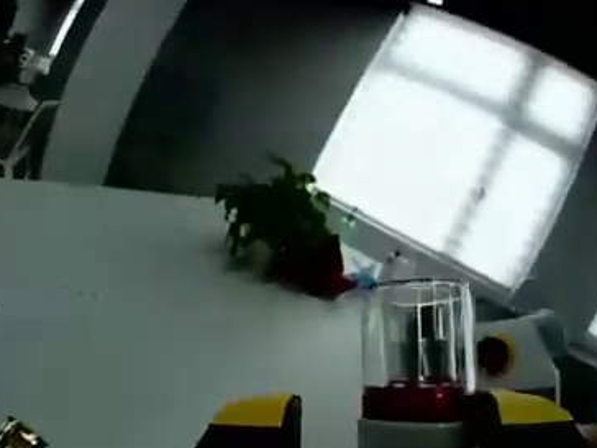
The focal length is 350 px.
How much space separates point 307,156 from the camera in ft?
8.850

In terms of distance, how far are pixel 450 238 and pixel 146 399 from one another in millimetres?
2310

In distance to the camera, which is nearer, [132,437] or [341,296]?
[132,437]

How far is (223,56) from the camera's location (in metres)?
2.978

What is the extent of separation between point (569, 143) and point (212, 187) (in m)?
2.932

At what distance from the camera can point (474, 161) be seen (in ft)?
7.299

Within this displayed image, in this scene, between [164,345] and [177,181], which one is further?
[177,181]

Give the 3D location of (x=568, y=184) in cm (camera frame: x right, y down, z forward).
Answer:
(185.2, -30.4, 188.6)

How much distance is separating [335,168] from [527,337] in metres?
2.562

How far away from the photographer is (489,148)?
2.173 m

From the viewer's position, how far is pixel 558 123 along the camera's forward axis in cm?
192.7

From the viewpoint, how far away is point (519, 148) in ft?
6.810

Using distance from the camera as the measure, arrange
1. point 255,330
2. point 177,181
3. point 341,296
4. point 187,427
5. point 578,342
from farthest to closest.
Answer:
point 177,181, point 578,342, point 341,296, point 255,330, point 187,427

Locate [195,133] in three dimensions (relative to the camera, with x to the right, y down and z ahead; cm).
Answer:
(-99.2, -82.6, 310.4)

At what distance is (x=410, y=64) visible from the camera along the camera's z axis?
2402mm

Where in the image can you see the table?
(89, 286)

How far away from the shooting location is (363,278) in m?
1.371

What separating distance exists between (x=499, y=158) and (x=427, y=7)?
138.1 cm
